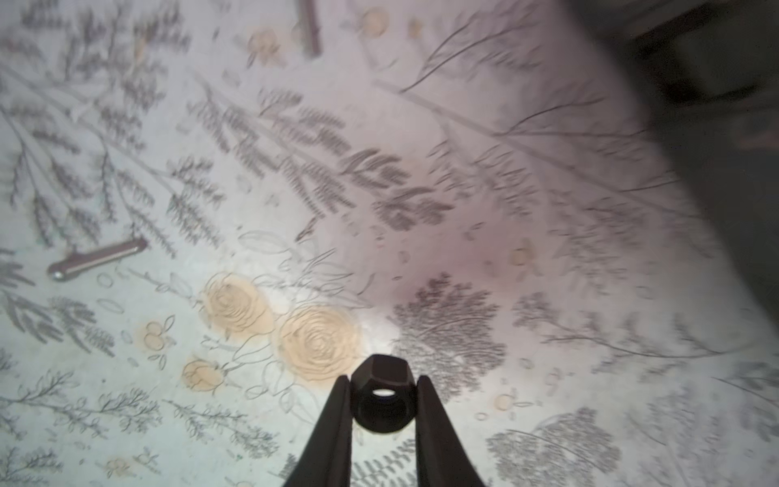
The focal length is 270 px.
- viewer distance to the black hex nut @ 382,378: 3.3 inches
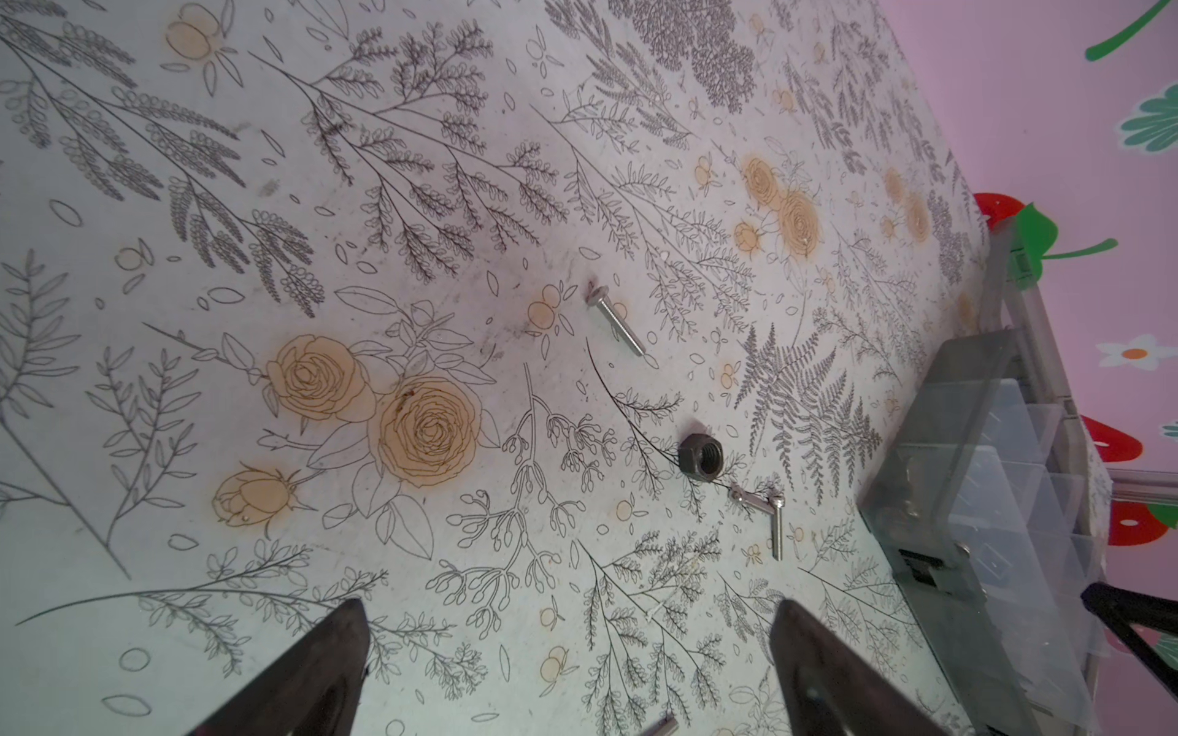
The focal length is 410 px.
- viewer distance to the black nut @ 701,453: 8.6 inches
